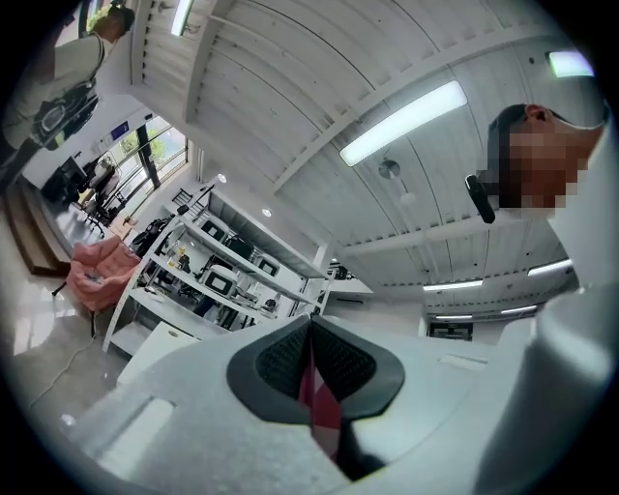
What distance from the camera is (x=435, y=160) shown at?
1.215 m

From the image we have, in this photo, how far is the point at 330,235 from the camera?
10.126ft

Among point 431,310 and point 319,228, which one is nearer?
point 319,228

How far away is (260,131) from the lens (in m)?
1.690

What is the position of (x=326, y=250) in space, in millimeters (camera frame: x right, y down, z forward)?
(349, 120, 2915)

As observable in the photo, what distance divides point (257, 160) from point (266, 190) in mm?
539

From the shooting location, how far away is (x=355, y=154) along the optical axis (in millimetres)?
1245

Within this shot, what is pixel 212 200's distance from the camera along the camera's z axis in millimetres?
1514

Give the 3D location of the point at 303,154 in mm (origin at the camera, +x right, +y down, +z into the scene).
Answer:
(-72, -1115, 1620)

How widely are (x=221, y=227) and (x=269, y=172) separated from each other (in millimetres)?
1349

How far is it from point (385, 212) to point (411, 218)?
43.9cm

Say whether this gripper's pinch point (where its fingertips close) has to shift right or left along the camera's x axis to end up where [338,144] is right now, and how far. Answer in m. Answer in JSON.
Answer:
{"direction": "right", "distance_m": 0.355}

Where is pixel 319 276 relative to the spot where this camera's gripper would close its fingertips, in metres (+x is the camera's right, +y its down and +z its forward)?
(0.155, 0.427, 2.103)

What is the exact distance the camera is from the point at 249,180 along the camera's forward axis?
2228mm

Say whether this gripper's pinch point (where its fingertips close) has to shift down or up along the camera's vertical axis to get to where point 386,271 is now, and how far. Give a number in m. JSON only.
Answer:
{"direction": "down", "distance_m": 0.624}

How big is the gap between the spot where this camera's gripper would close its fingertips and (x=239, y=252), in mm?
1681

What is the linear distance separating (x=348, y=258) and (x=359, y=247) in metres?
0.482

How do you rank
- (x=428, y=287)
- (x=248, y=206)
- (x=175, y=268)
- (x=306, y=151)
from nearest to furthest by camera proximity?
(x=175, y=268), (x=306, y=151), (x=428, y=287), (x=248, y=206)

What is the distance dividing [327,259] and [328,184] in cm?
144.1

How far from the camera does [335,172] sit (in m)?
1.909

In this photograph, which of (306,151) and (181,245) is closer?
(181,245)

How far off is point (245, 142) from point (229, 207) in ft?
4.164

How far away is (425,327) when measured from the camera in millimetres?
4113

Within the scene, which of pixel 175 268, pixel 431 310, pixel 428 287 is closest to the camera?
pixel 175 268

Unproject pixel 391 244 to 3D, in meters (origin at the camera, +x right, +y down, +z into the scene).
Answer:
(1.461, -0.014, 2.397)

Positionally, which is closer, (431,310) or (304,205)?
(304,205)

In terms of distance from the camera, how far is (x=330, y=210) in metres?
2.558
